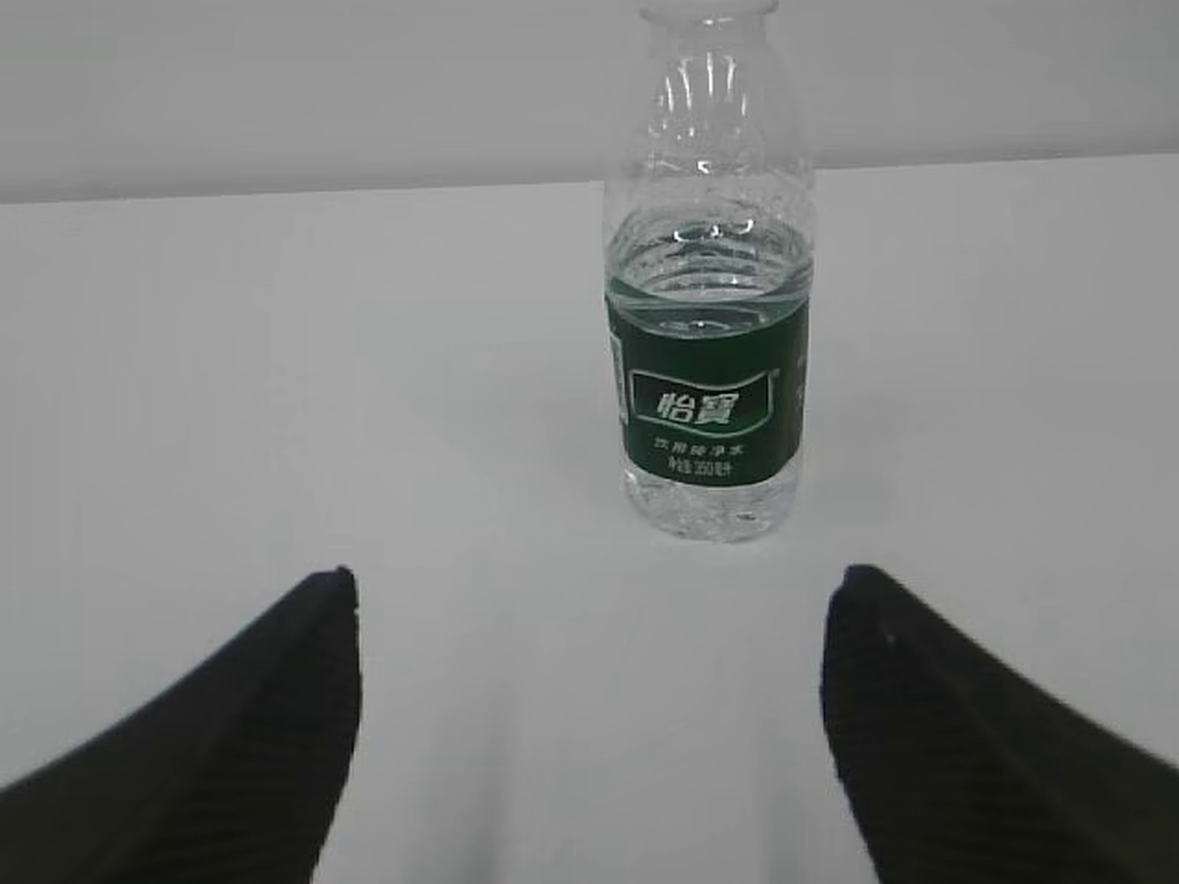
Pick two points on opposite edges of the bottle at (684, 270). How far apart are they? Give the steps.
Real span ≈ 5.6 cm
Opposite edges: (607, 270), (811, 270)
Span in the image = 811 - 607 = 204 px
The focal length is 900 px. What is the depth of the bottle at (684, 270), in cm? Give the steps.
Distance from the camera = focal length · real span / span in the image = 900 · 5.6 / 204 = 24.7 cm
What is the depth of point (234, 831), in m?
0.08
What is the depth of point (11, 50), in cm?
50.4
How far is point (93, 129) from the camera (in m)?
0.54
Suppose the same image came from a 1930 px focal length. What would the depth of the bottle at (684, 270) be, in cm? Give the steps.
Distance from the camera = focal length · real span / span in the image = 1930 · 5.6 / 204 = 53.0 cm
